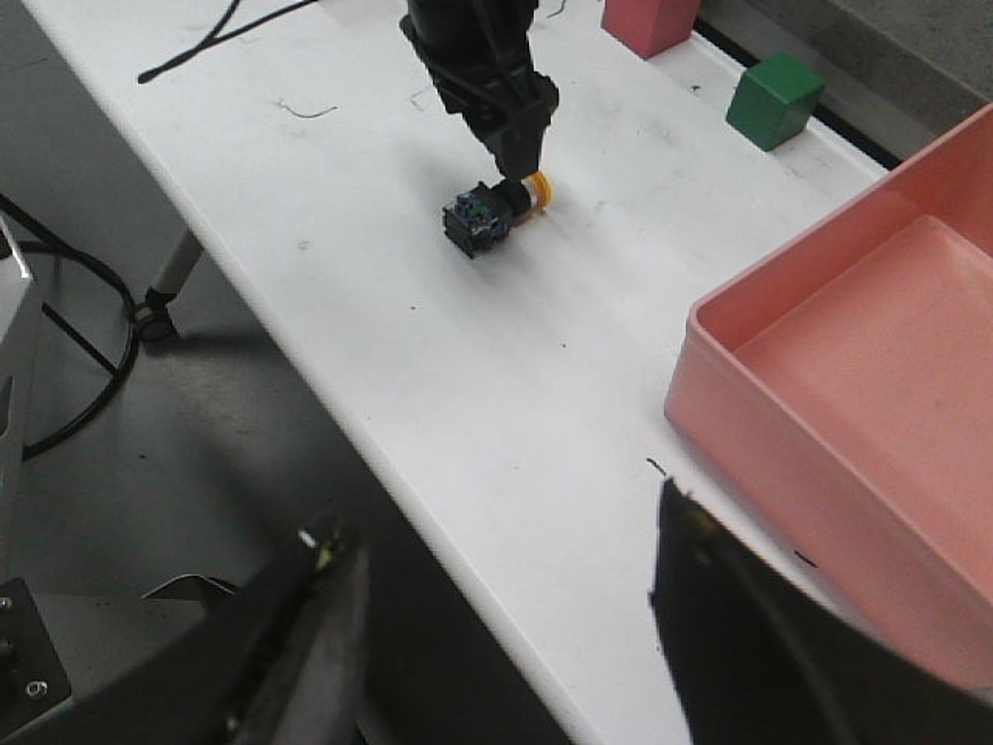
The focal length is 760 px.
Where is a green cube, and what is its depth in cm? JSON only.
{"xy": [778, 93], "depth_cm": 58.8}
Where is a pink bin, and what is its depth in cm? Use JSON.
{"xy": [832, 384], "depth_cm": 50.0}
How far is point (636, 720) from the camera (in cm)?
38.5
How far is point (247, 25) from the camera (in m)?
0.666
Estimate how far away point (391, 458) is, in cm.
45.6
